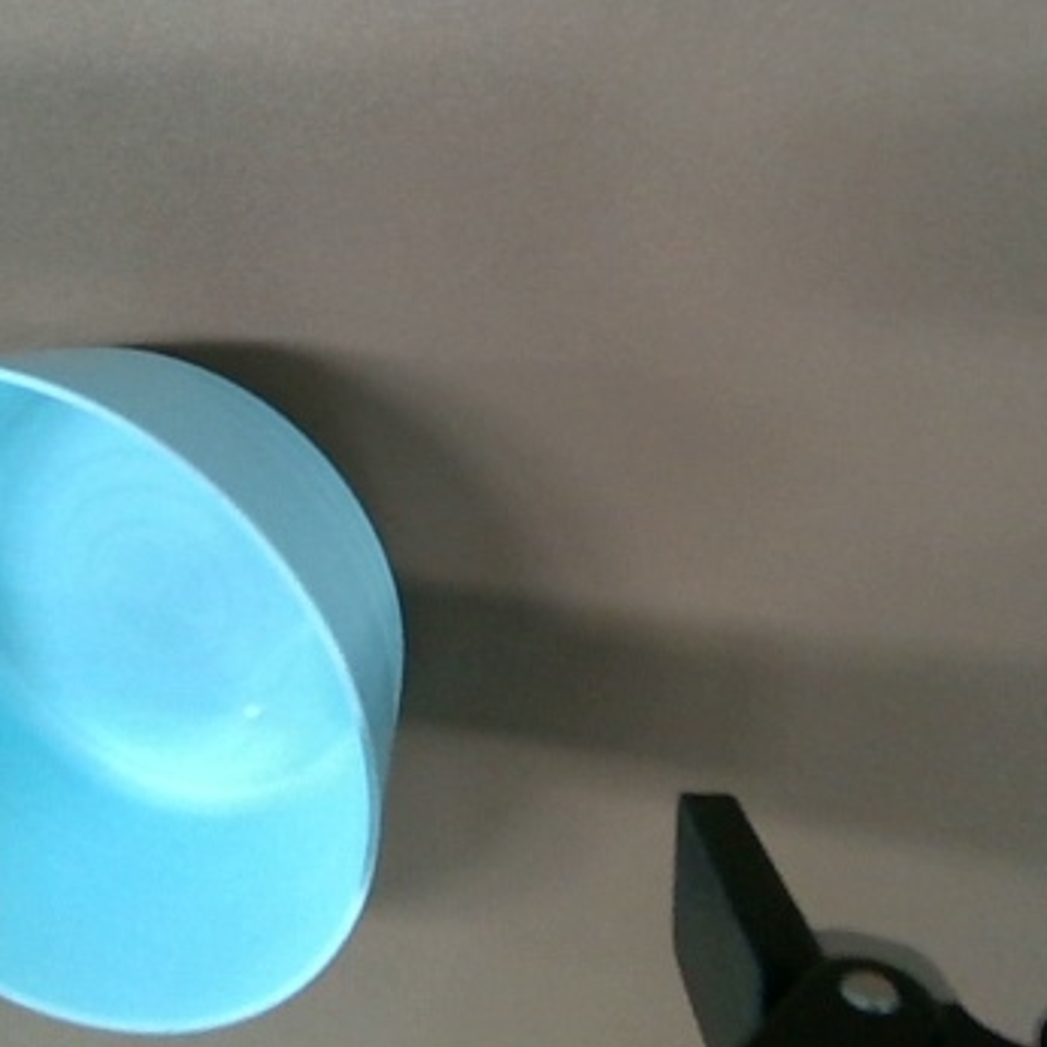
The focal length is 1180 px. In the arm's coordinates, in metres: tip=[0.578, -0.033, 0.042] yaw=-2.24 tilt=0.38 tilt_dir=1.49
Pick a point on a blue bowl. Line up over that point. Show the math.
Blue bowl: pixel (62, 679)
Where the gripper would land: (397, 722)
Offset right in the picture ≈ -0.079 m
Offset up in the picture ≈ -0.020 m (measured parallel to the ground, though from here the point appears above the landing spot)
Picture right, in the arm's axes = (cos(yaw), sin(yaw)) = (cos(-2.24), sin(-2.24)) = (-0.620, -0.784)
Picture up, in the arm's axes = (-sin(yaw), cos(yaw)) = (0.784, -0.620)
Move = offset right × picture right + offset up × picture up = -0.079 × (-0.620, -0.784) + (-0.020) × (0.784, -0.620) = (0.033, 0.074) m
Goal = tip + move = (0.578, -0.033) + (0.033, 0.074) = (0.611, 0.041) m
Length of the move = √(0.033² + 0.074²) = 0.081 m
Lined up before the move (within 0.02 m)? 0.081 ≥ 0.02, so no
